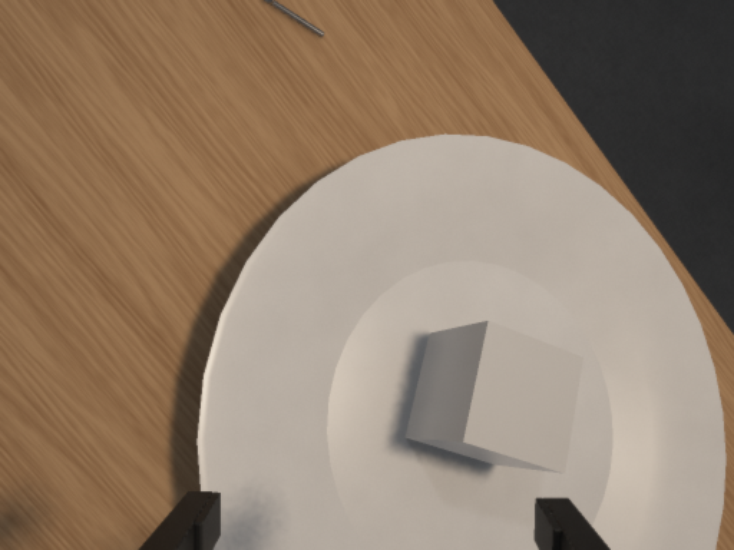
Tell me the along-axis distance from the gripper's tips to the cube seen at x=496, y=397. Roughly 10.5 cm.
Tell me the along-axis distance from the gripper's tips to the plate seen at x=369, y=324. Roughly 14.2 cm.
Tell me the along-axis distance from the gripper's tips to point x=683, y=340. Roughly 19.6 cm.
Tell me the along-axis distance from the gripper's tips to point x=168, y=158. Roughly 12.7 cm.
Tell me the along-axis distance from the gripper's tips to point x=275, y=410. Roughly 10.8 cm.
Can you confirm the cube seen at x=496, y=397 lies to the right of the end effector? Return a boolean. True
